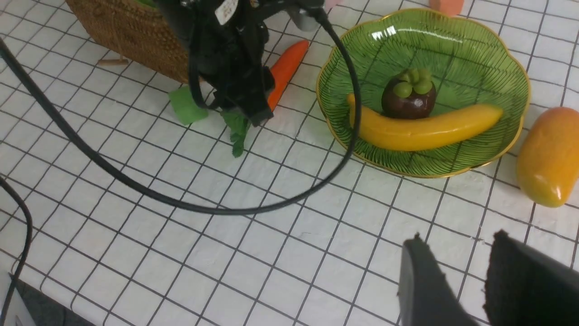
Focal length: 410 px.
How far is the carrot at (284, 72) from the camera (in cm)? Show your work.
Real size: about 2.9 cm
Edge pixels: (273, 66), (292, 76)
Size in pixels = sqrt((292 - 273)^2 + (76 - 66)^2) = 21 px
Depth = focal length * real size / size in pixels = 410 * 2.9 / 21 = 56.6 cm
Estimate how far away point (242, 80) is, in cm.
35.5
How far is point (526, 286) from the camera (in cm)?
8.8
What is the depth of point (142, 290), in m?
0.464
